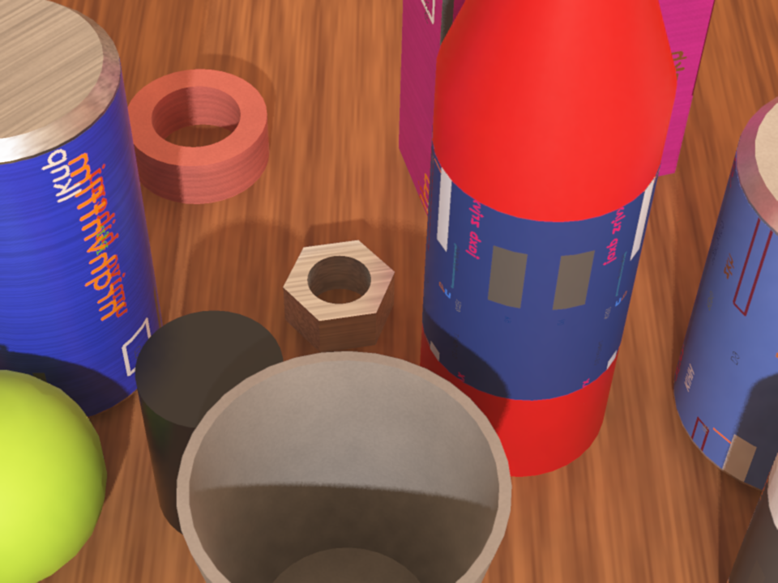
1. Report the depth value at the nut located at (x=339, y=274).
The nut located at (x=339, y=274) appears at a camera distance of 0.491 m.
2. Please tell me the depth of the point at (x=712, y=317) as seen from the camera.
The distance between the lens and the point at (x=712, y=317) is 0.418 m.
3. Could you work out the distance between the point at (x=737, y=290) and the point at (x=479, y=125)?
Between the point at (x=737, y=290) and the point at (x=479, y=125), the distance is 0.098 m.
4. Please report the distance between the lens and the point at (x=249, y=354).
From where the picture was taken, the point at (x=249, y=354) is about 0.402 m away.
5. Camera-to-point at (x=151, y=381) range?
The scene depth at the point at (x=151, y=381) is 0.396 m.
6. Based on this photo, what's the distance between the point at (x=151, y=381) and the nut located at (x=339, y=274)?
Measured in 3D, the distance from the point at (x=151, y=381) to the nut located at (x=339, y=274) is 0.111 m.
